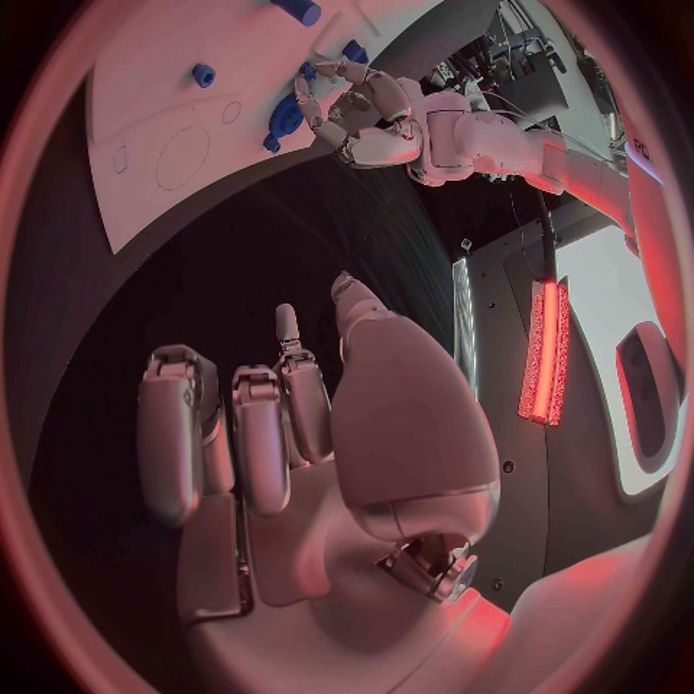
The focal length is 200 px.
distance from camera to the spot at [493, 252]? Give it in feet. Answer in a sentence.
It's roughly 7.0 feet from the lens.
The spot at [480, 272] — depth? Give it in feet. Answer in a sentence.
I'd say 7.3 feet.
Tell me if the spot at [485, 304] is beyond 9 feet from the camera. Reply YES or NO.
NO
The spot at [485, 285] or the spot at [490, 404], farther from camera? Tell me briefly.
Probably the spot at [485, 285].
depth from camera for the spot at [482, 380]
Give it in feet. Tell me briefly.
About 5.1 feet.
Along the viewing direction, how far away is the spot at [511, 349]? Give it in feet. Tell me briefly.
Roughly 4.7 feet from the viewpoint.
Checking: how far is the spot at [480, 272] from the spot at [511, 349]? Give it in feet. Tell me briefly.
About 3.9 feet.
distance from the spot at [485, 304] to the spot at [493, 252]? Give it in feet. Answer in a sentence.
My estimate is 2.8 feet.
